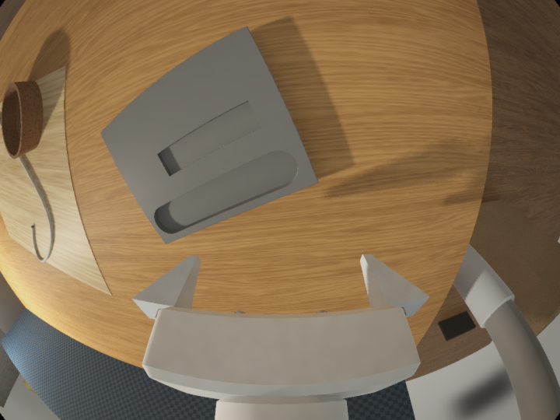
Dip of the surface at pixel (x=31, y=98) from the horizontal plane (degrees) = 87 deg
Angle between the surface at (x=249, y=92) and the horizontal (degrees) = 0 deg
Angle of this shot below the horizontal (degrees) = 63 deg
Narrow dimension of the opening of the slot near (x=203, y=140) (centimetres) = 2 cm
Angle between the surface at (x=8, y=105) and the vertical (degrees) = 3 deg
